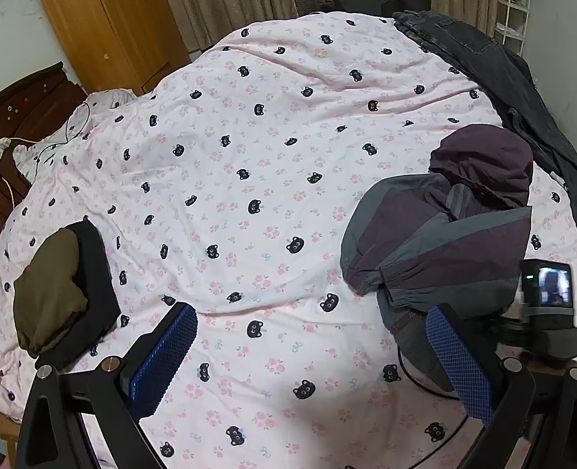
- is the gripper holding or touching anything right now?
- no, its fingers are open and there's nothing between them.
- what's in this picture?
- a bed with a pale sheet patterned with black cat faces and pink paw prints, with several dark pieces of clothing lying on it and two gripper fingers at the bottom.
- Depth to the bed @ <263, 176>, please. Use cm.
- Close to 59.7 cm.
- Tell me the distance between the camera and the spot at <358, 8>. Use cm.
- Its depth is about 137.9 cm.
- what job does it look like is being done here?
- probably sorting or folding clothes
